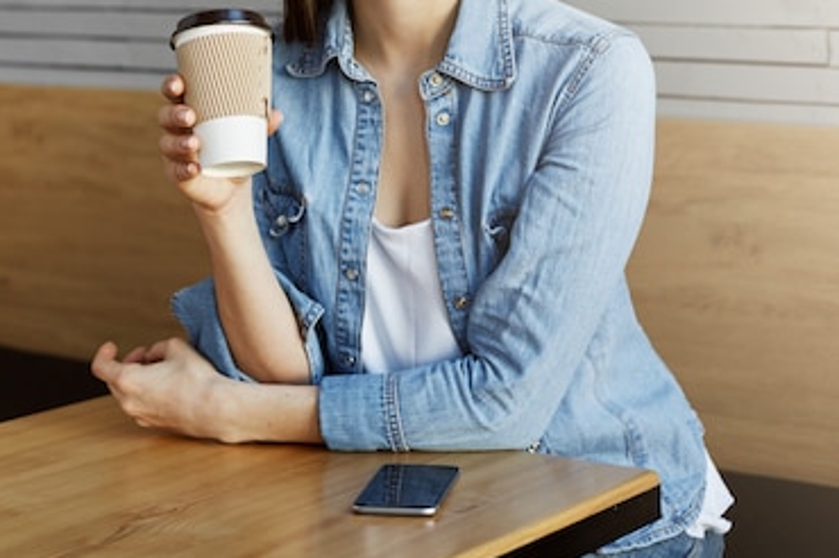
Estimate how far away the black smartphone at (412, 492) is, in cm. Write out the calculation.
Edges: (352, 510), (459, 470)
Actual size across the line of sight ≈ 9.9 cm
Size in pixels = √((459 − 352)² + (510 − 470)²) = 114 px
Focal length ≈ 1890 px
Depth = focal length × actual size / size in pixels = 1890 × 9.9 / 114 = 164.1 cm
